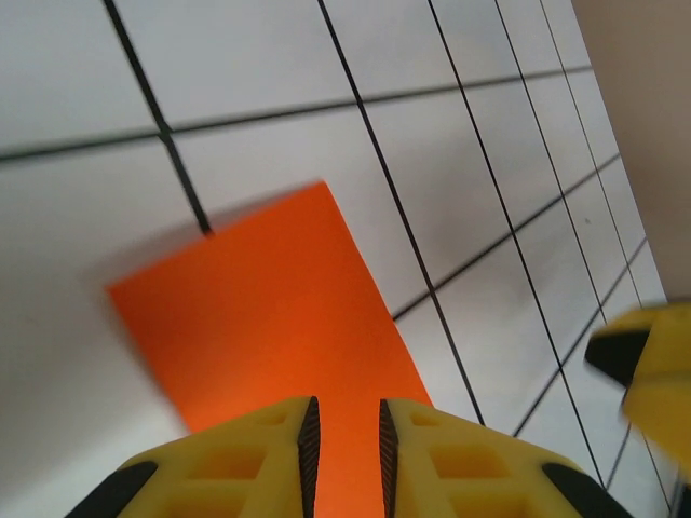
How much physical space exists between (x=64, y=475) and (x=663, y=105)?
0.639 metres

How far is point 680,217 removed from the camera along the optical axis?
20.54 inches

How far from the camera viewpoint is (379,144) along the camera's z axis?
21.0 centimetres

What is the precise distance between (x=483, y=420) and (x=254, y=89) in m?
0.197

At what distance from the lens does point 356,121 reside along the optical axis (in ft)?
0.665

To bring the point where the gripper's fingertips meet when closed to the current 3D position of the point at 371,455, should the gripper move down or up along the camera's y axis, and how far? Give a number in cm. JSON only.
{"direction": "down", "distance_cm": 4.5}

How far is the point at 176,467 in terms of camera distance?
0.205 feet

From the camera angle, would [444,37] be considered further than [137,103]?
Yes

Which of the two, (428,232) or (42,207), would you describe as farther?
(428,232)

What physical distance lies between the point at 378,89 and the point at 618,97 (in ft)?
1.478

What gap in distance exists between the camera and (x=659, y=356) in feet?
0.549

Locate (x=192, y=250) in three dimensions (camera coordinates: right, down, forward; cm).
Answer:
(-5.0, -0.4, 14.1)

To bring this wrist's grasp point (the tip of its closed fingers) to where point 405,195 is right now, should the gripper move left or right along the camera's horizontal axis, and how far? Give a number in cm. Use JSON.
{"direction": "right", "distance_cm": 3.0}

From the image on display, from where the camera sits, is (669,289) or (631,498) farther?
(669,289)

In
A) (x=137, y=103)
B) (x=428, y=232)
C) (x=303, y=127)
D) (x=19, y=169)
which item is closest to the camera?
(x=19, y=169)

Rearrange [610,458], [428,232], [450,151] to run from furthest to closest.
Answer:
[610,458], [450,151], [428,232]

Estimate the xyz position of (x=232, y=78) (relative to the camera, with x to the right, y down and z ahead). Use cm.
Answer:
(-4.2, -7.0, 16.2)

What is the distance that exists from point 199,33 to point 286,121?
0.145ft

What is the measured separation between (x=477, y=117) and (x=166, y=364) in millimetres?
241

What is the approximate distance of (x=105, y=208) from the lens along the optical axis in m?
0.126

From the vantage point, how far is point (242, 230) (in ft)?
0.504

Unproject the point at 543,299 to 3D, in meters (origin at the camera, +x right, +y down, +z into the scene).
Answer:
(0.138, 0.026, 0.293)

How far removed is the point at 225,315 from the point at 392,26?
7.36 inches

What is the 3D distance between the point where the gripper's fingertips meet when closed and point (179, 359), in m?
0.065

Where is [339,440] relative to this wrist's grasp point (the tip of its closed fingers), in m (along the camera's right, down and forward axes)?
(-0.003, 0.035, 0.071)

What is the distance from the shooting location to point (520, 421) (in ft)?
0.817

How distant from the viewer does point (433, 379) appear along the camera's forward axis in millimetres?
206
